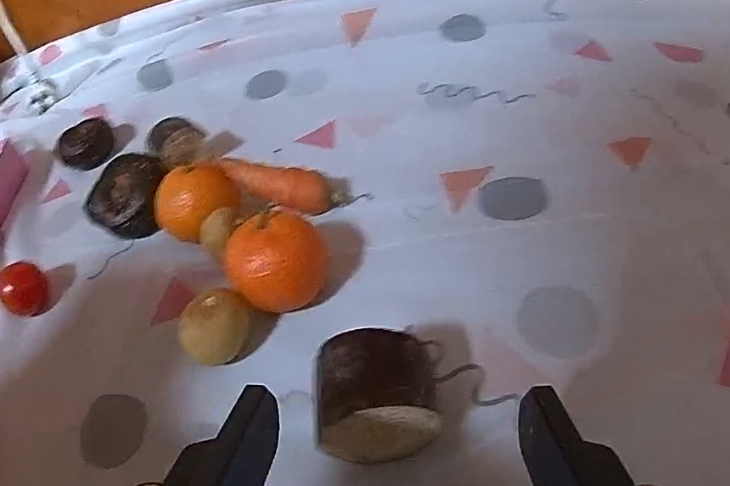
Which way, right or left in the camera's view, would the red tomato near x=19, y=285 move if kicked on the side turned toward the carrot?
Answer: Left
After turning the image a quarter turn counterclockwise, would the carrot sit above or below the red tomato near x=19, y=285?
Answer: Above
